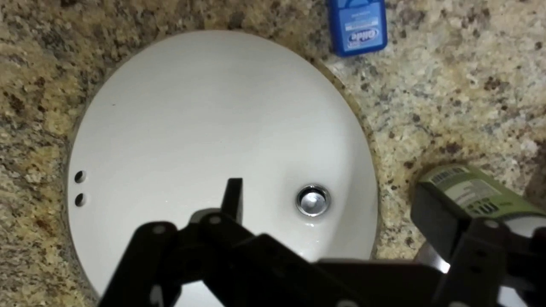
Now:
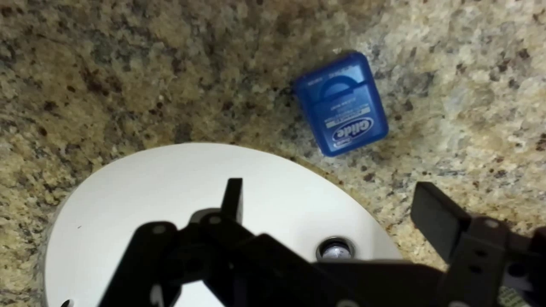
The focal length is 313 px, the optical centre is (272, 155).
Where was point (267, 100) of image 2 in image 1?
[305, 7]
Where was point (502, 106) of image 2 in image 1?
[466, 49]
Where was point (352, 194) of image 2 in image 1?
[349, 100]
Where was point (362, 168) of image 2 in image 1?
[361, 77]
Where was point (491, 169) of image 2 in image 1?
[451, 98]
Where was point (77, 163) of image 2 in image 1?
[146, 27]
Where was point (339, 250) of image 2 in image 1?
[316, 197]
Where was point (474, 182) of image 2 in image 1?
[438, 106]
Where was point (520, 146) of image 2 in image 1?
[474, 83]
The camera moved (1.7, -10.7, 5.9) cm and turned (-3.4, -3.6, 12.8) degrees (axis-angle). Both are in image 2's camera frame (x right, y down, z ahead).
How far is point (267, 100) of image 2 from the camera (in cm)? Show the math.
Same point in image 1: (305, 7)
Lens distortion: small
Corrected for the turn = (305, 7) rotated by (3.4, 3.6, -12.8) degrees = (289, -23)
Parallax in y = -23 - 100 = -123 px
Pixels from centre = -23 - 155 = -178 px
Depth = (focal length * move down - pixels from centre * move ahead) / parallax = (313 * (-10.7) - (-178) * 5.9) / (-123) = (-3349.1 - (-1050.2)) / (-123) = -2298.9 / (-123) = 18.7 cm
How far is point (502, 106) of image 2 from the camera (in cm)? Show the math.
Same point in image 1: (466, 49)
Lens distortion: small
Corrected for the turn = (466, 49) rotated by (3.4, 3.6, -12.8) degrees = (467, -23)
Parallax in y = -23 - 106 = -129 px
Pixels from centre = -23 - 155 = -178 px
Depth = (focal length * move down - pixels from centre * move ahead) / parallax = (313 * (-10.7) - (-178) * 5.9) / (-129) = (-3349.1 - (-1050.2)) / (-129) = -2298.9 / (-129) = 17.8 cm
